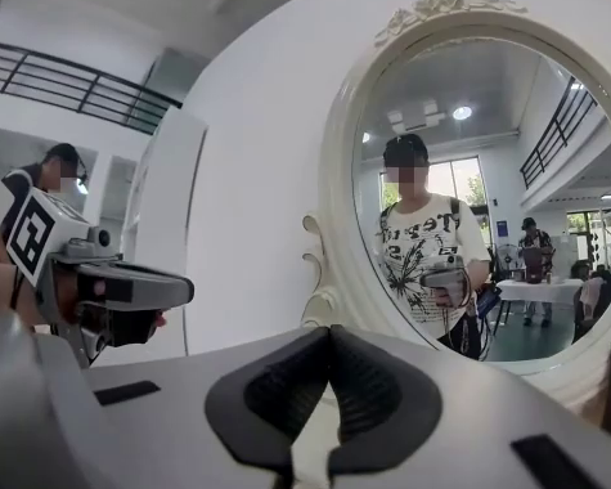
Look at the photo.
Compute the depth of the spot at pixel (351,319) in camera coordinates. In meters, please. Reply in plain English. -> The distance between the lens and the spot at pixel (351,319) is 0.263 meters.
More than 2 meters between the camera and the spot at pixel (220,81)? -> no
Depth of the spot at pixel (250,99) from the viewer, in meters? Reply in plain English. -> In this image, the depth of the spot at pixel (250,99) is roughly 0.670 meters.
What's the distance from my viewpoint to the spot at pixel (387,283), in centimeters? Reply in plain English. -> The camera is separated from the spot at pixel (387,283) by 25.4 centimeters.
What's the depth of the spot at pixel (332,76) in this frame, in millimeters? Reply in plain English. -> Relative to the camera, the spot at pixel (332,76) sits at a depth of 379 millimeters.
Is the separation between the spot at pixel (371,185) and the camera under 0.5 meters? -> yes
